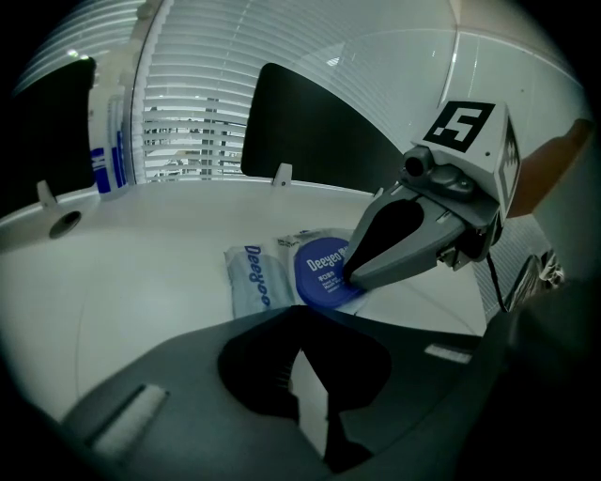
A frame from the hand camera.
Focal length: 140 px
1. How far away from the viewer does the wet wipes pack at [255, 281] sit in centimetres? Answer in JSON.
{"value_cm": 10.8}
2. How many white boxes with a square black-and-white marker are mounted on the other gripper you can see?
There is one white box with a marker like that.
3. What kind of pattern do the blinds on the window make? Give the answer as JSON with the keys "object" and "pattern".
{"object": "window blinds", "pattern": "horizontal stripes"}
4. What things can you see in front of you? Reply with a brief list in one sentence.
I can see a white desk, a blue and white plastic pack, gripper jaws, dark panels and window blinds.
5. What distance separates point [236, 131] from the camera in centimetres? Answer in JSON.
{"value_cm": 23.2}
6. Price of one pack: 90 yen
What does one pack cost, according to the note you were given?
One pack costs 90 yen.
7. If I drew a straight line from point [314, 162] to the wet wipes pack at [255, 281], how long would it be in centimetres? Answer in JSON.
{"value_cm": 35.0}
